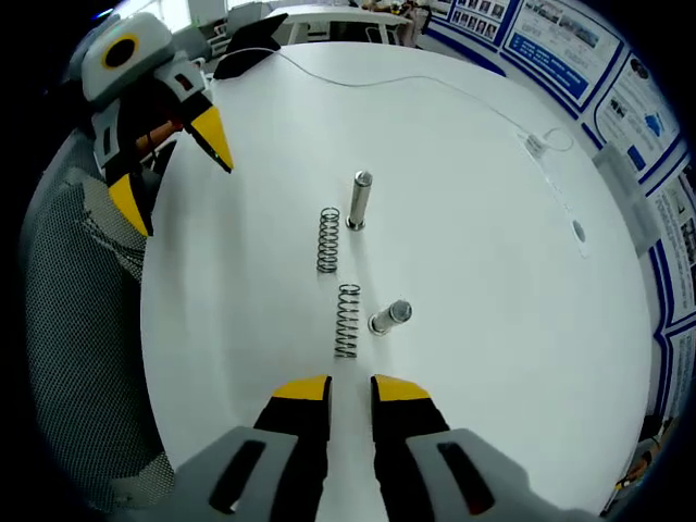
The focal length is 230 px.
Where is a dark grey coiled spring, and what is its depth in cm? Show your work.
Pixel: (349, 293)
Opposite edges: (345, 356), (350, 284)
Apparent size = sqrt((350 - 345)^2 + (356 - 284)^2) = 72 px
Physical size ≈ 5.5 cm
Distance from the camera = focal length * physical size / apparent size = 230 * 5.5 / 72 = 17.6 cm
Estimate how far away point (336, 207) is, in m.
0.199
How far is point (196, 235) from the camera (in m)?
0.178
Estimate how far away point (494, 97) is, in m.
0.368
